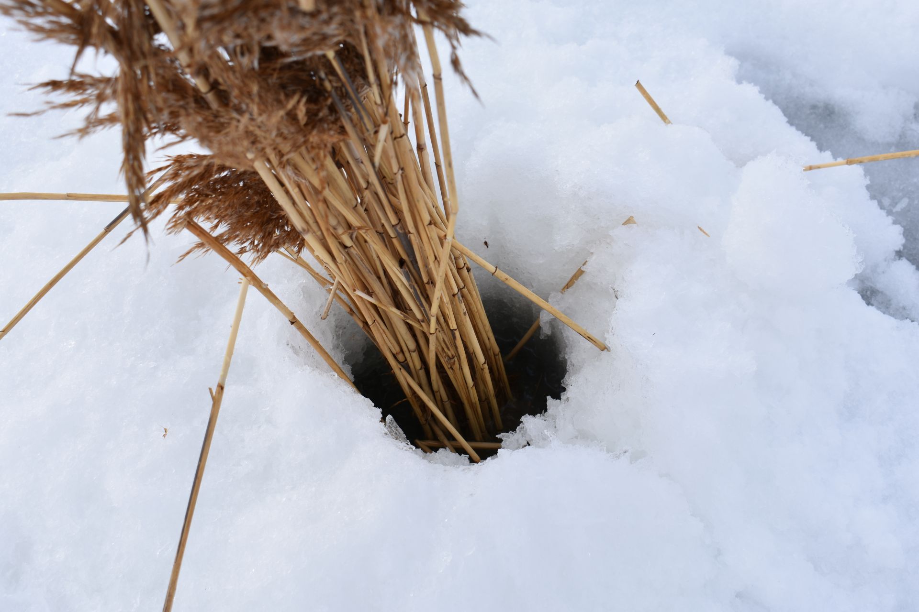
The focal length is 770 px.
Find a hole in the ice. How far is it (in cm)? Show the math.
Location: (521, 372)
Opposite edges: (359, 390), (563, 359)
Size in pixels = √((563 − 359)² + (390 − 359)²) = 206 px
True size ≈ 16.0 cm
Distance from the camera = focal length × true size ÷ size in pixels = 770 × 16.0 ÷ 206 = 59.8 cm
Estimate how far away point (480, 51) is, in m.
0.637
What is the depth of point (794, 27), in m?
0.675
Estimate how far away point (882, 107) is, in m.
0.624
